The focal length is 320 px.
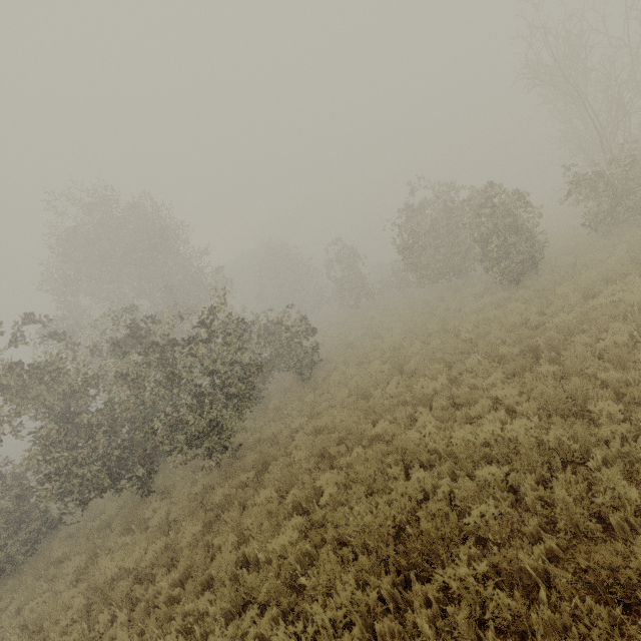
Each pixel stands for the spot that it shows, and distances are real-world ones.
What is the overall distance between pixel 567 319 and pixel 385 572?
7.97 metres

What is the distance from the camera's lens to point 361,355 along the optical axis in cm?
1606

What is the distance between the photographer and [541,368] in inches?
290

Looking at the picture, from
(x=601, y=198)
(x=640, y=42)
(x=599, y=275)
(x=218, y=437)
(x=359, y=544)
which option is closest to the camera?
(x=359, y=544)

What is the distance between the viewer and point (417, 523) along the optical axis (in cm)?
552

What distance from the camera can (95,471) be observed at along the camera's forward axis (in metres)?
10.1

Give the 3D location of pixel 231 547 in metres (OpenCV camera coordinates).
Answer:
(-1.92, 4.91, 6.94)

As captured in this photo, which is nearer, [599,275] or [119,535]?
[119,535]

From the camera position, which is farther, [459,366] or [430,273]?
[430,273]

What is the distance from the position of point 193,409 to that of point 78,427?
4633 mm

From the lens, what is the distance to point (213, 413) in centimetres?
984

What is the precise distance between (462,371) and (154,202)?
22.8m

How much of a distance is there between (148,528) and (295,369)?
8.25 meters

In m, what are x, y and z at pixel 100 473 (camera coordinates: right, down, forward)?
(-6.89, 4.78, 10.04)

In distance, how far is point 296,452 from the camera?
939 cm

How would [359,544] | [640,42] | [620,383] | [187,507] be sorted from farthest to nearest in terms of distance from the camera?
[640,42] → [187,507] → [620,383] → [359,544]

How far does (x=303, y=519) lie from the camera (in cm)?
630

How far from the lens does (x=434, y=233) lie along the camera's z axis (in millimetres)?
21875

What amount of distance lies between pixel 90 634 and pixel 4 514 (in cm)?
804

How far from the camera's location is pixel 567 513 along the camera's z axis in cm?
418

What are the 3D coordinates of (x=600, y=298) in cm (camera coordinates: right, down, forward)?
(787, -61, 902)

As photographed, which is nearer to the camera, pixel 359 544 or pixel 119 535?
pixel 359 544

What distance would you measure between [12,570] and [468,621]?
14650 millimetres
